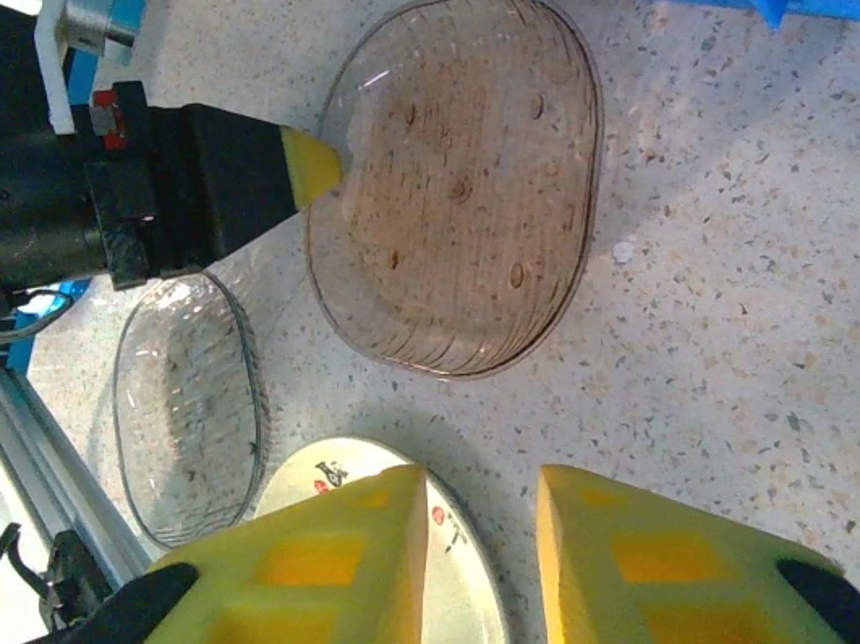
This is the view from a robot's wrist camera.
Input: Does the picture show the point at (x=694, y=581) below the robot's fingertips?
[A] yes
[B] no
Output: A
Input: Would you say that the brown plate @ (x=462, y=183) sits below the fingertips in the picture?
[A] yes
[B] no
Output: B
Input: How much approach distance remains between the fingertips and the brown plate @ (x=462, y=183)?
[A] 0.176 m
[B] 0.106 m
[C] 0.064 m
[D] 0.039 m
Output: A
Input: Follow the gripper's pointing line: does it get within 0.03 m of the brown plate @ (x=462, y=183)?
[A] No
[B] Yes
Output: B
